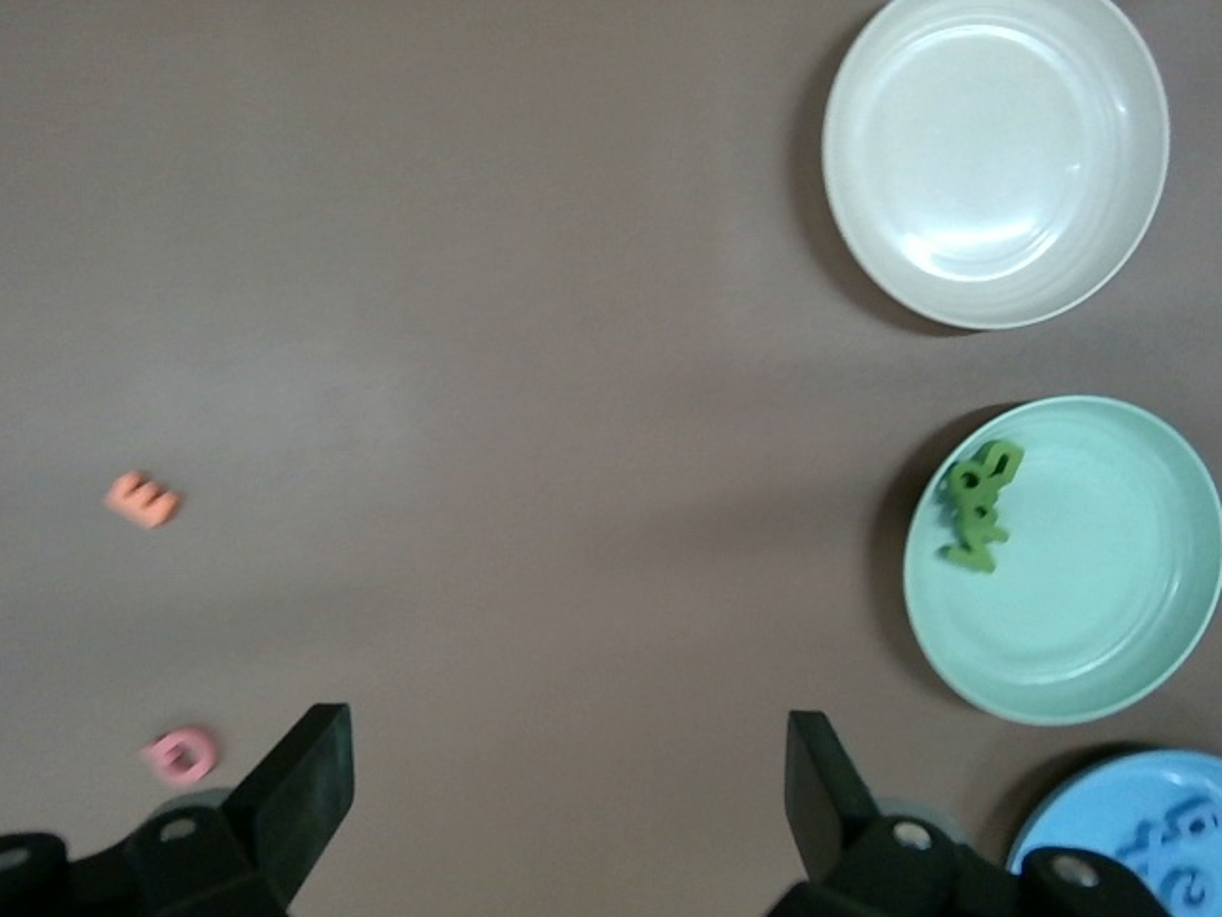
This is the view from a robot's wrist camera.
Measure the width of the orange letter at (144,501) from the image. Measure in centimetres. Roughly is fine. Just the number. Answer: 4
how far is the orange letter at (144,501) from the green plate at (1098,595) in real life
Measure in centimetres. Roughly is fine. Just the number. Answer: 58
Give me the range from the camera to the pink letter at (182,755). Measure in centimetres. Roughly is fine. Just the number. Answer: 44
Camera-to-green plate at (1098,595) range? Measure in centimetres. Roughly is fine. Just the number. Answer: 46
